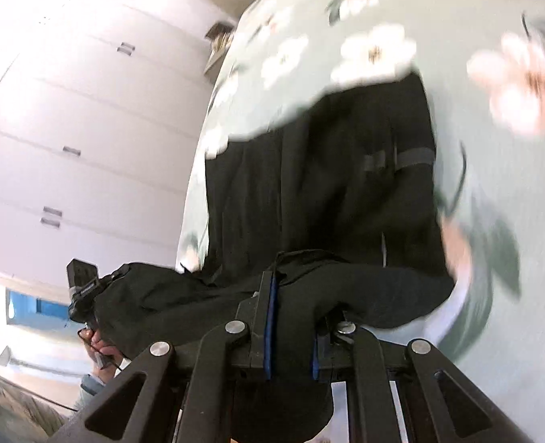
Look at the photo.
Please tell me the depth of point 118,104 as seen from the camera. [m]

About 1.262 metres.

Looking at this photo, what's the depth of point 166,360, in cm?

About 6.1 centimetres.

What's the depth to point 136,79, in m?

About 1.343 metres.

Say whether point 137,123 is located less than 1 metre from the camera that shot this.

Nope.

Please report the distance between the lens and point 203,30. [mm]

About 1585 millimetres.

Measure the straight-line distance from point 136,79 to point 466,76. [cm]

About 185.5 centimetres.

